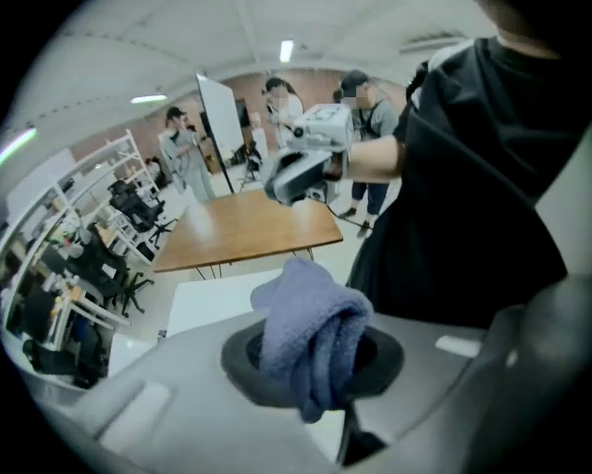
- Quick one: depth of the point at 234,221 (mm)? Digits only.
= 678
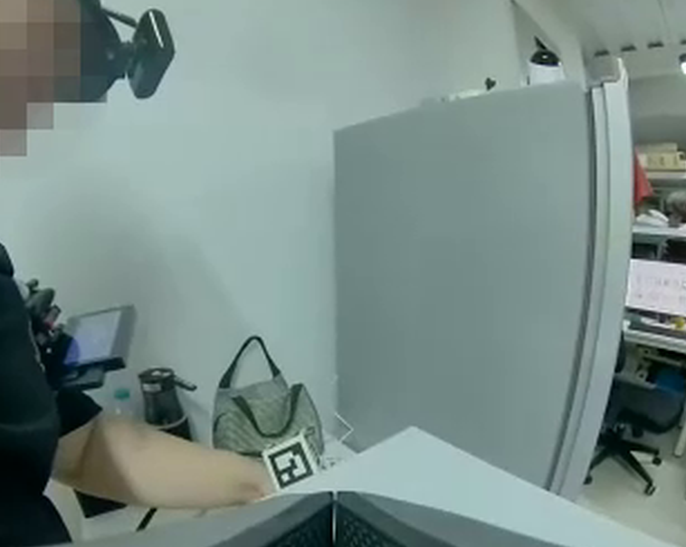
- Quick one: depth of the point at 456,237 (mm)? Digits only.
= 528
